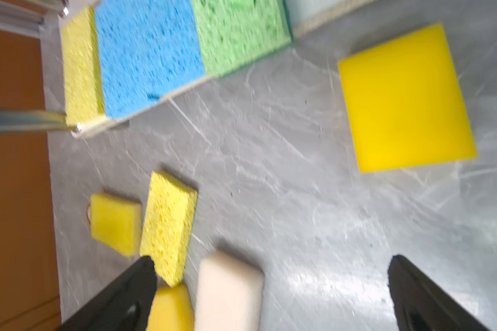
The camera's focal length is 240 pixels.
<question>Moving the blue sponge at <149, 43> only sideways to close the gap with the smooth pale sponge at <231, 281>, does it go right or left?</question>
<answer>right</answer>
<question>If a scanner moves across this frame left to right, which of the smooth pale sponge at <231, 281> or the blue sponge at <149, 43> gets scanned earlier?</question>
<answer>the blue sponge</answer>
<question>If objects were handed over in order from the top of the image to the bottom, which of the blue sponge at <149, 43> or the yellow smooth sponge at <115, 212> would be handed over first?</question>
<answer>the blue sponge</answer>
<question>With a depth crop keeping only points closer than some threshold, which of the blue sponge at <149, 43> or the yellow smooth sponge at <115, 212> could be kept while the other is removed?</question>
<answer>the blue sponge</answer>
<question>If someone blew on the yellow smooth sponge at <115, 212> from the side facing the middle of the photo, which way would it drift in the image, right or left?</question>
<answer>left</answer>
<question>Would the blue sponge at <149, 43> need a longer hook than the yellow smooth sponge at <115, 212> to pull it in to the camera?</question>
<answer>no</answer>
